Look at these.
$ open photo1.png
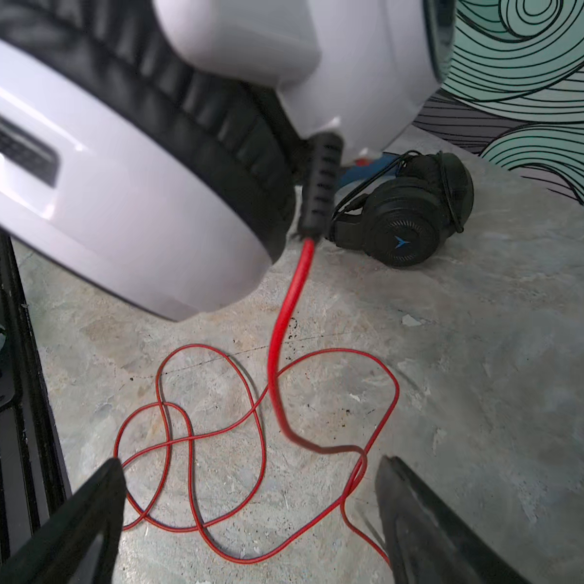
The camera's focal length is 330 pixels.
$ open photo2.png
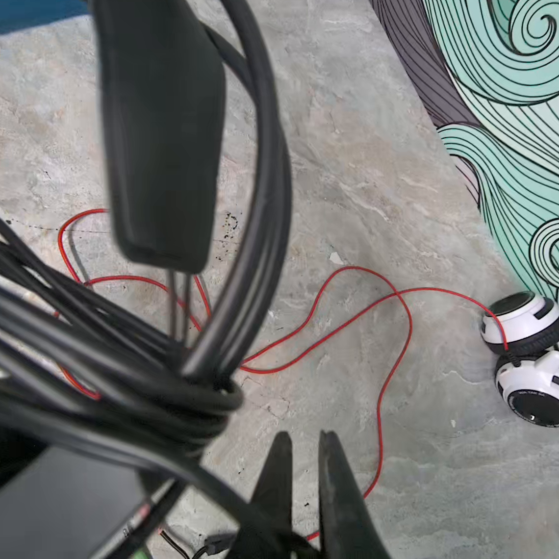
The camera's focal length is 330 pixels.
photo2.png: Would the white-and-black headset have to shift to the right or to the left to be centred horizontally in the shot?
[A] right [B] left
[B]
